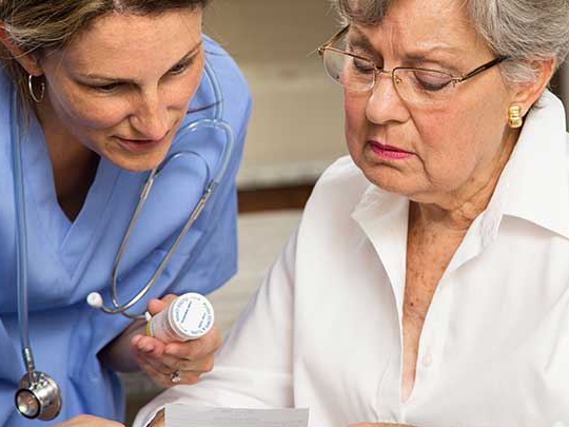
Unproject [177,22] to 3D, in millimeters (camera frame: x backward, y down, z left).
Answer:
(-1416, -235, 132)

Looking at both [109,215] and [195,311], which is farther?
[109,215]

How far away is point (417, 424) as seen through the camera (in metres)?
1.47

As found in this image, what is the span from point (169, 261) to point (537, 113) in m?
0.63

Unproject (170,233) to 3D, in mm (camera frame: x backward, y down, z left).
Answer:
(-1771, 31, 175)

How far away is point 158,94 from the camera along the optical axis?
1.43m

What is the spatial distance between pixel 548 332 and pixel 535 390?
0.07 metres

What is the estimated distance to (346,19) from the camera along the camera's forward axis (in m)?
1.47

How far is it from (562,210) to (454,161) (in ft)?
0.48

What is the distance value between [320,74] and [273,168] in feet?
2.20

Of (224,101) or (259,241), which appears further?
(259,241)

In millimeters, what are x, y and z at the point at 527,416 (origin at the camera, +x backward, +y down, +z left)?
(-1399, 249, -297)

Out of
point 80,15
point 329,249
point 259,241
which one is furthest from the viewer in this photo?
point 259,241

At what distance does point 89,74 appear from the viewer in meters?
1.40

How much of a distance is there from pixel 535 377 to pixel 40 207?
73cm

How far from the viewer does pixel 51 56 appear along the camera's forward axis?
143cm

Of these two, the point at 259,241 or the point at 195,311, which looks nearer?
the point at 195,311

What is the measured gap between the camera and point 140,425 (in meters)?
1.61

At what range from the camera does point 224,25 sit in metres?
4.18

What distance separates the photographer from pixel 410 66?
4.53ft

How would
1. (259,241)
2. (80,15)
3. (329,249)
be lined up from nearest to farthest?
(80,15) → (329,249) → (259,241)

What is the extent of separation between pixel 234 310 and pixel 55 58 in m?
0.72

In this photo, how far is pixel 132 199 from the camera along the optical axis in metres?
1.72
